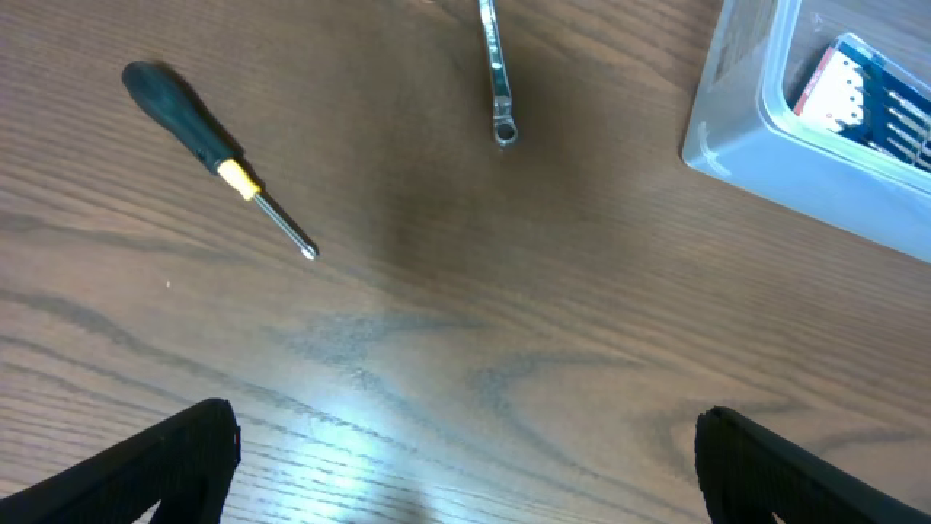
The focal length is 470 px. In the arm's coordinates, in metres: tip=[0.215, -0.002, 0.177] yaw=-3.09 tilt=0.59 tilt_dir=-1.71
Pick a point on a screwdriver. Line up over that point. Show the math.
Screwdriver: pixel (163, 95)
Spot straight below the gripper: (426, 356)
Error right in the image: about -0.151 m
Error up in the image: about 0.146 m
Image right, in the arm's axes = (cos(yaw), sin(yaw)) = (cos(-3.09), sin(-3.09)) = (-0.999, -0.052)
Image up, in the arm's axes = (-sin(yaw), cos(yaw)) = (0.052, -0.999)
Move = error right * image right + error up * image up = -0.151 * (-0.999, -0.052) + 0.146 * (0.052, -0.999) = (0.158, -0.138) m
New position = tip + move = (0.215, -0.002) + (0.158, -0.138) = (0.373, -0.140) m
Length of the move = sqrt(0.158^2 + (-0.138)^2) = 0.210 m
Lined up to begin with (within 0.02 m)? 0.210 >= 0.02, so no
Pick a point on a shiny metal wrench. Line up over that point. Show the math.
Shiny metal wrench: pixel (505, 130)
Spot straight below the gripper: (426, 356)
Error right in the image: about 0.046 m
Error up in the image: about 0.141 m
Image right, in the arm's axes = (cos(yaw), sin(yaw)) = (cos(-3.09), sin(-3.09)) = (-0.999, -0.052)
Image up, in the arm's axes = (-sin(yaw), cos(yaw)) = (0.052, -0.999)
Move = error right * image right + error up * image up = 0.046 * (-0.999, -0.052) + 0.141 * (0.052, -0.999) = (-0.039, -0.143) m
New position = tip + move = (0.215, -0.002) + (-0.039, -0.143) = (0.176, -0.145) m
Length of the move = sqrt((-0.039)^2 + (-0.143)^2) = 0.148 m
Lined up to begin with (within 0.02 m)? 0.148 >= 0.02, so no
